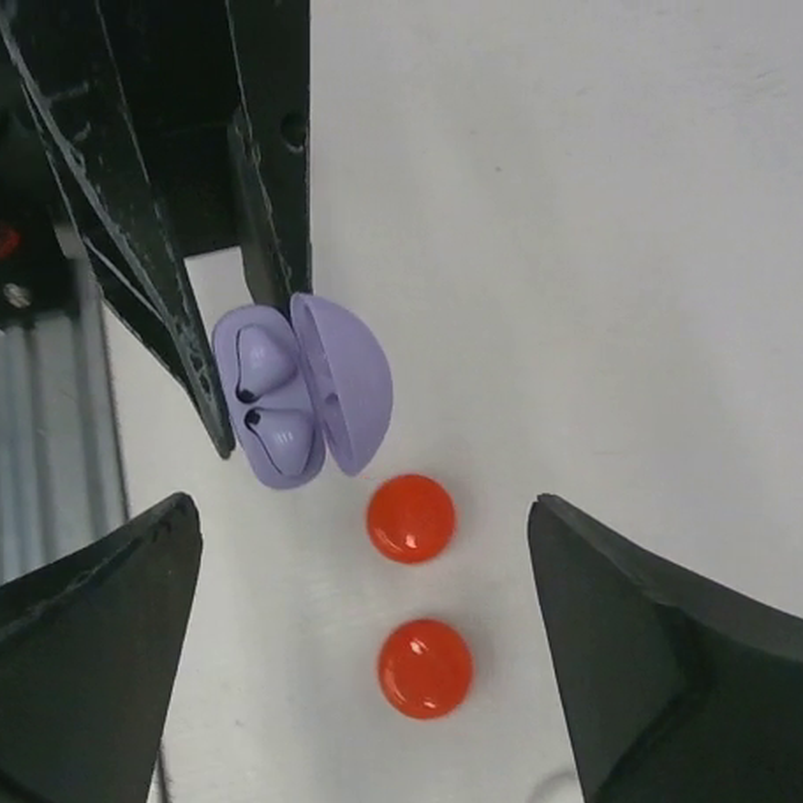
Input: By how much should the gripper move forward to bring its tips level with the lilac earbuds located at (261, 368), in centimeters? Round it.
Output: 4 cm.
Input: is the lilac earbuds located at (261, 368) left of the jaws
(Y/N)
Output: Y.
